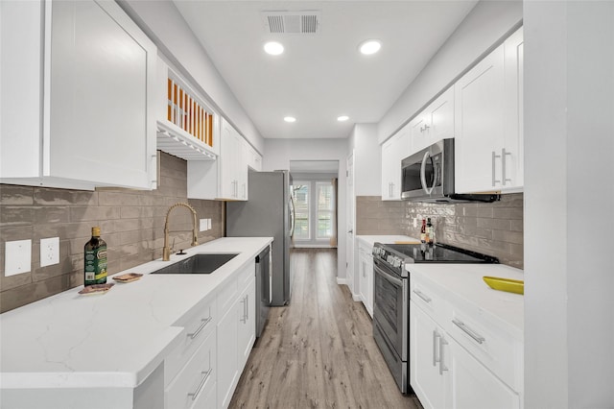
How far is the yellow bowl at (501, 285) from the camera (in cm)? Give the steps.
Endpoints: (484, 281), (524, 287)
Physical size ≈ 18.7 cm
Size in pixels = √((524 − 484)² + (287 − 281)²) = 40 px
Focal length ≈ 280 px
Depth = focal length × physical size / size in pixels = 280 × 18.7 / 40 = 130.9 cm
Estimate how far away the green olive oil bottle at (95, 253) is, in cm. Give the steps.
Endpoints: (95, 226), (95, 285)
Physical size ≈ 26.3 cm
Size in pixels = 285 − 226 = 59 px
Depth = focal length × physical size / size in pixels = 280 × 26.3 / 59 = 124.8 cm
